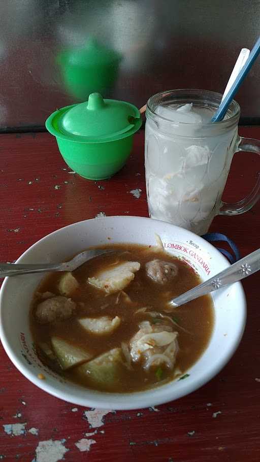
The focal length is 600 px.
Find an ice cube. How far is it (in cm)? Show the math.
Location: (180, 114)
Edge pixels: (155, 110), (201, 117)
Span in the image = √((201 - 155)² + (117 - 110)²) = 47 px
Physical span ≈ 4.2 cm
Depth = focal length × physical span / span in the image = 600 × 4.2 / 47 = 53.6 cm
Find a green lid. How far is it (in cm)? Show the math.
Location: (95, 120)
Edge pixels: (45, 124), (140, 117)
Span in the image = √((140 - 45)² + (124 - 117)²) = 95 px
Physical span ≈ 10.0 cm
Depth = focal length × physical span / span in the image = 600 × 10.0 / 95 = 63.2 cm
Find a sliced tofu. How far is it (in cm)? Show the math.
Location: (115, 277)
Edge pixels: (94, 286), (139, 267)
Span in the image = √((139 - 94)² + (286 - 267)²) = 49 px
Physical span ≈ 4.2 cm
Depth = focal length × physical span / span in the image = 600 × 4.2 / 49 = 51.4 cm
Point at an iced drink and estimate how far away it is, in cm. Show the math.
Location: (187, 162)
Edge pixels: (181, 90), (185, 227)
Span in the image = √((185 - 181)² + (227 - 90)²) = 137 px
Physical span ≈ 12.6 cm
Depth = focal length × physical span / span in the image = 600 × 12.6 / 137 = 55.2 cm
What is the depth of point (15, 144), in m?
0.75
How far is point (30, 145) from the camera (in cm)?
74.6
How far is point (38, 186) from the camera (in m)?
0.67
